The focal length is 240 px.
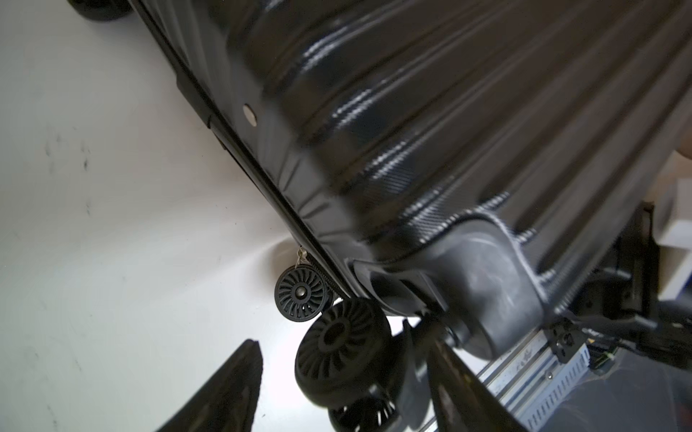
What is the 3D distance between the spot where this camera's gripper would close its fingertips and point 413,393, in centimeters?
4.0

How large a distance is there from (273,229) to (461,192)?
0.730ft

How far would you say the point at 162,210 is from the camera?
243mm

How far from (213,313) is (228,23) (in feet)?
0.814

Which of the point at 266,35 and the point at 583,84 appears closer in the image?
the point at 266,35

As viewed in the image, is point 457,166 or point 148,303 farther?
point 148,303

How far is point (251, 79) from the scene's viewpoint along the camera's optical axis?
89mm

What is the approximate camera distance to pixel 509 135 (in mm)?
96

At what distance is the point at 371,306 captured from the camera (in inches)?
5.07

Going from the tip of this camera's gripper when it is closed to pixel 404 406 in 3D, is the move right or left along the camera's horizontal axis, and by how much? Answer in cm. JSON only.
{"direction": "right", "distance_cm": 2.6}

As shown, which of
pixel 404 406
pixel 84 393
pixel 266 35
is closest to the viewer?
pixel 266 35

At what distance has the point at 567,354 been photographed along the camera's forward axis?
1.264 feet

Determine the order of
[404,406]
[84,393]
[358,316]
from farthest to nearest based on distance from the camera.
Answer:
[84,393], [358,316], [404,406]

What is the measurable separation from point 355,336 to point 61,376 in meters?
0.280

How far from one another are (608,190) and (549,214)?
41 millimetres

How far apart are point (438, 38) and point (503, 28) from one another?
33 millimetres

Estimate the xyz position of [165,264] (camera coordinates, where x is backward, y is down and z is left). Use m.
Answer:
(-0.240, 0.047, 0.178)

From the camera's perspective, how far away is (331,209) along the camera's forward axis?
0.339ft

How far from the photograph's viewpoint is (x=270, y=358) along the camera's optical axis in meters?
0.263

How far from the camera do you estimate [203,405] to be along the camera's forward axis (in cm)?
6.2

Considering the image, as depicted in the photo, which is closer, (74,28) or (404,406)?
(404,406)

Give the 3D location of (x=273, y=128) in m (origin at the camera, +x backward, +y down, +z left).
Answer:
(-0.097, -0.032, 0.029)

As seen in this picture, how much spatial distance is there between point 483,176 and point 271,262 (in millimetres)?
232

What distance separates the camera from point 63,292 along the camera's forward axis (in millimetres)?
215

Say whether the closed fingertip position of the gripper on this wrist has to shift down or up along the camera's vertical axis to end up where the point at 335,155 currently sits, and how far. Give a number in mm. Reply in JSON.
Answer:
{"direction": "up", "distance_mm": 70}

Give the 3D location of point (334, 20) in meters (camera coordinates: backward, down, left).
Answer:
(-0.079, -0.059, 0.003)

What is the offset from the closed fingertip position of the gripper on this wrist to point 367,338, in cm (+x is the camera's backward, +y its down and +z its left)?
(-2.1, 0.5, -1.1)
